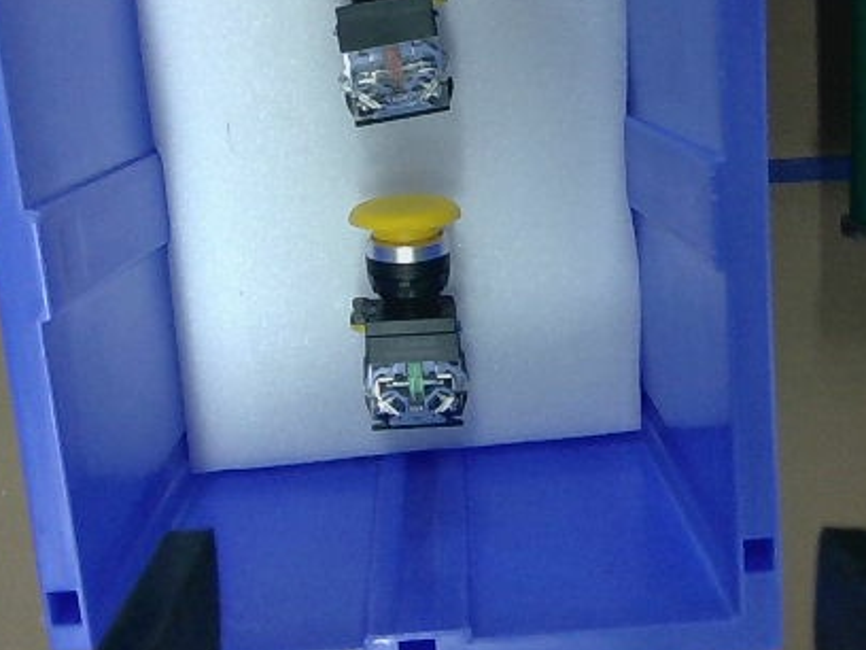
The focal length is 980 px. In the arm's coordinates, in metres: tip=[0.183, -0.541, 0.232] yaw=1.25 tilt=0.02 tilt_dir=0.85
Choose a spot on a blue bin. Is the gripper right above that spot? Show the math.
Blue bin: at (610, 546)
Going straight down, the gripper lands at: (475, 282)
Error right in the image ~ 0.038 m
Error up in the image ~ -0.070 m
Image right, in the arm's axes = (cos(yaw), sin(yaw)) = (cos(1.25), sin(1.25)) = (0.315, 0.949)
Image up, in the arm's axes = (-sin(yaw), cos(yaw)) = (-0.949, 0.315)
Move = error right * image right + error up * image up = 0.038 * (0.315, 0.949) + (-0.070) * (-0.949, 0.315) = (0.078, 0.014) m
Goal = tip + move = (0.183, -0.541) + (0.078, 0.014) = (0.261, -0.527) m
Distance to move = sqrt(0.078**2 + 0.014**2) = 0.079 m
Lined up (within 0.02 m)? 0.079 >= 0.02, so no
